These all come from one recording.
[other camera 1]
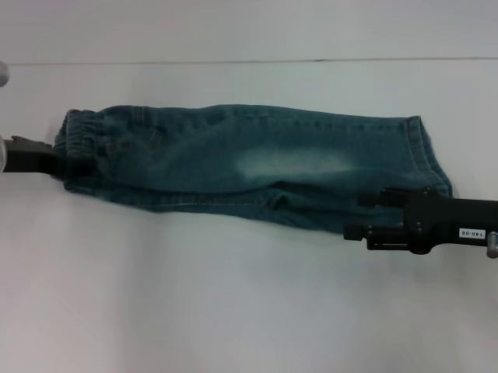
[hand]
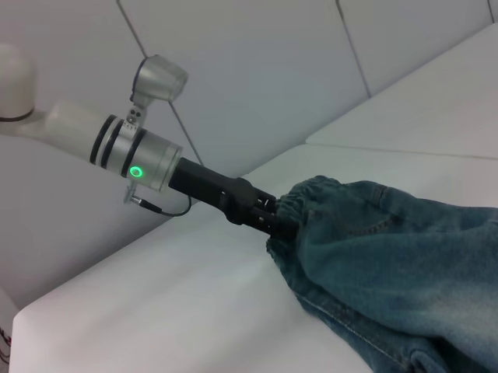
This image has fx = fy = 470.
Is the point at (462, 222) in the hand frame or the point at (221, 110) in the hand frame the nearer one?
That would be the point at (462, 222) in the hand frame.
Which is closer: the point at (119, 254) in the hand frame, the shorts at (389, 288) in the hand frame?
Should be the shorts at (389, 288) in the hand frame.
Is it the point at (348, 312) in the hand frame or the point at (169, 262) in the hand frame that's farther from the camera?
My answer is the point at (169, 262) in the hand frame.
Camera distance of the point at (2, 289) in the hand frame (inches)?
The camera is 30.3 inches from the point at (2, 289) in the hand frame.
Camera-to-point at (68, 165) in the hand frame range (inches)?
30.2 inches.
